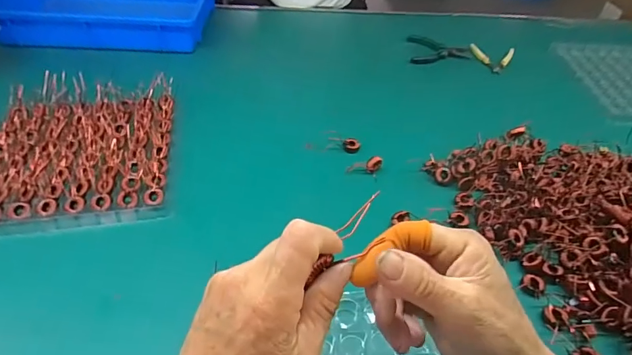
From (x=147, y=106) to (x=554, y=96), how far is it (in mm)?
759

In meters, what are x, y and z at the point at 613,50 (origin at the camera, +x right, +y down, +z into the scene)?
(0.681, -0.289, 0.969)

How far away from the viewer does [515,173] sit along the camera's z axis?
0.60 m

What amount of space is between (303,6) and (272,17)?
91mm

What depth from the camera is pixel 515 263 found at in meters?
0.52

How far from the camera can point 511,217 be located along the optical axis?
563 mm

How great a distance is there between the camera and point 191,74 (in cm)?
101.6

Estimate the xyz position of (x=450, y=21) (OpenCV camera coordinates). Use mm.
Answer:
(338, -390, 1074)

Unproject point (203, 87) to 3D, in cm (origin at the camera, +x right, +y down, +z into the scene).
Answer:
(-24.5, -19.7, 94.8)

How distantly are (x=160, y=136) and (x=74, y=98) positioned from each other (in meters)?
0.18

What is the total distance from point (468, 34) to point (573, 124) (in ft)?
1.24

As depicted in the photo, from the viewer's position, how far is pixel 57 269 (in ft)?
1.67

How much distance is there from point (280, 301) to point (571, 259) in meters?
0.45

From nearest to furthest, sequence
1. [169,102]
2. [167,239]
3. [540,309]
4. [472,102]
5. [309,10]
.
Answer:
[540,309], [167,239], [169,102], [472,102], [309,10]

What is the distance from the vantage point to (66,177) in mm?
607

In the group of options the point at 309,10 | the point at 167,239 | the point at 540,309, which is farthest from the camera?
the point at 309,10

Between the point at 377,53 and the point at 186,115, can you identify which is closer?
the point at 186,115

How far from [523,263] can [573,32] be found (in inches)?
31.32

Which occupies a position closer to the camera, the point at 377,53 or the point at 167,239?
the point at 167,239

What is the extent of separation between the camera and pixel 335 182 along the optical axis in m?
0.65

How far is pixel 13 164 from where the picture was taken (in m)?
0.62

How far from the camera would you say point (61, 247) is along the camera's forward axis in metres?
0.54

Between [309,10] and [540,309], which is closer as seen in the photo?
[540,309]
